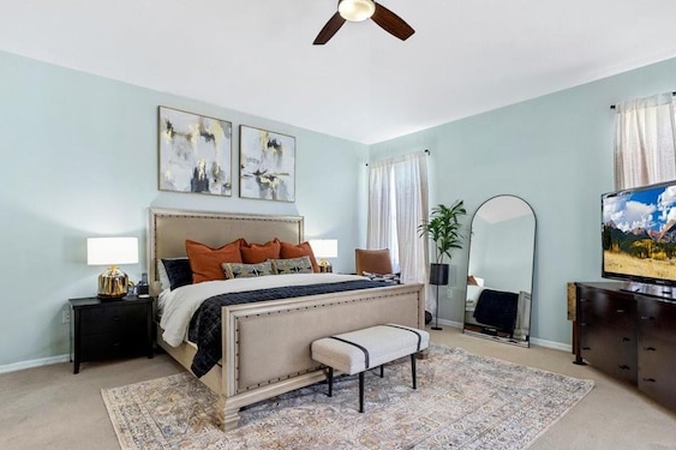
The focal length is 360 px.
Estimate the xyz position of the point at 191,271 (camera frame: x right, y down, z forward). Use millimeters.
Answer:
(-1485, 480, 3597)

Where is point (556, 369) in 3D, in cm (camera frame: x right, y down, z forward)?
(195, 129, 312)

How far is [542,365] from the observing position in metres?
3.21

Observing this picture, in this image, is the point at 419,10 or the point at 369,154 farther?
the point at 369,154

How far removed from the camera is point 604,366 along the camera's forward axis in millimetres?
2869

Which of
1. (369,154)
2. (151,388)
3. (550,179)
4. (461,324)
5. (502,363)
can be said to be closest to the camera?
(151,388)

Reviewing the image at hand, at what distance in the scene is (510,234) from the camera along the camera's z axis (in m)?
4.16

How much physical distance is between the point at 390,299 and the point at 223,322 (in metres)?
1.58

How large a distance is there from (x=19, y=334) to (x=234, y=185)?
252 centimetres

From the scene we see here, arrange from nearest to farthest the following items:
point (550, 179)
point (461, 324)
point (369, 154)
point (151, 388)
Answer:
point (151, 388) → point (550, 179) → point (461, 324) → point (369, 154)

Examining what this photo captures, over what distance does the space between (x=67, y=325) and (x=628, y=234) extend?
5043 millimetres

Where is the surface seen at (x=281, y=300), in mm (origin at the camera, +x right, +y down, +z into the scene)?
(-385, 519, 2411)

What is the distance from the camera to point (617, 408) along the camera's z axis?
2358 mm

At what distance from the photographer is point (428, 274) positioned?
16.4 ft

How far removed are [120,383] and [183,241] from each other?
62.8 inches

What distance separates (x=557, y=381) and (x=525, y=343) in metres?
1.07

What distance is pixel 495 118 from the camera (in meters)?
4.41

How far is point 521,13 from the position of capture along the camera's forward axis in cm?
261

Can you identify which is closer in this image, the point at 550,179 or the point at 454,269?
the point at 550,179

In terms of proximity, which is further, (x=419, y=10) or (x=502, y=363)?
(x=502, y=363)

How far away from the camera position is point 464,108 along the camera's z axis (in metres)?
4.41

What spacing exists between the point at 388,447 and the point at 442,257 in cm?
323

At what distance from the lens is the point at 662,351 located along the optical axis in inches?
91.0
